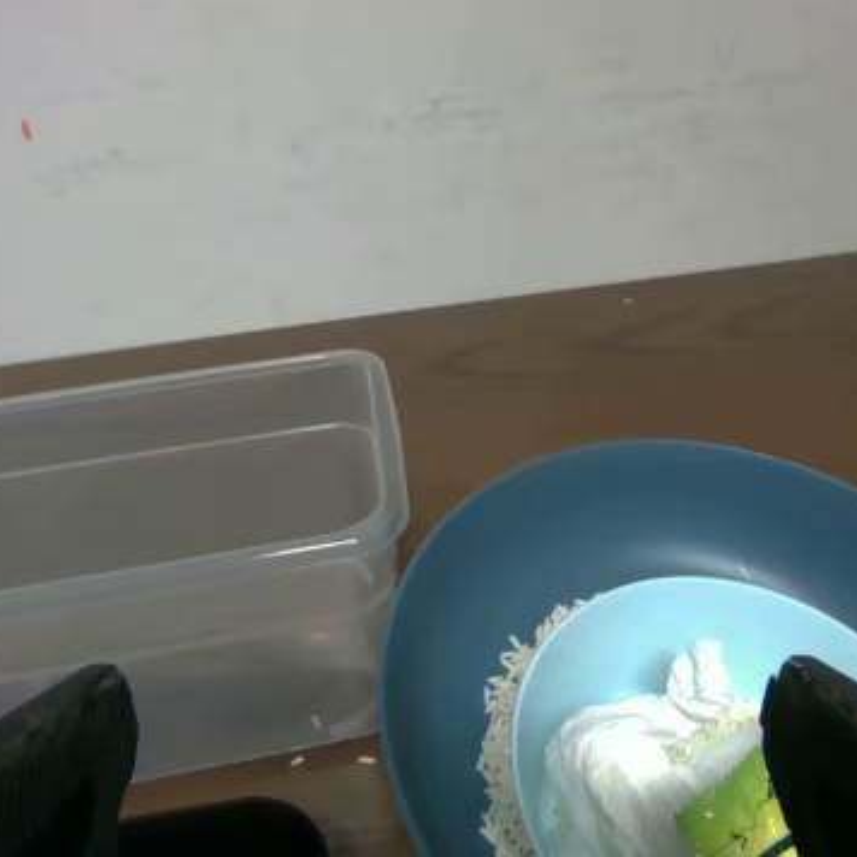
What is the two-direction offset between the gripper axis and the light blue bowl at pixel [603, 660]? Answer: right by 4.7 cm / down by 10.1 cm
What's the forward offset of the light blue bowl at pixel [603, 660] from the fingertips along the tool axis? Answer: 11.6 cm
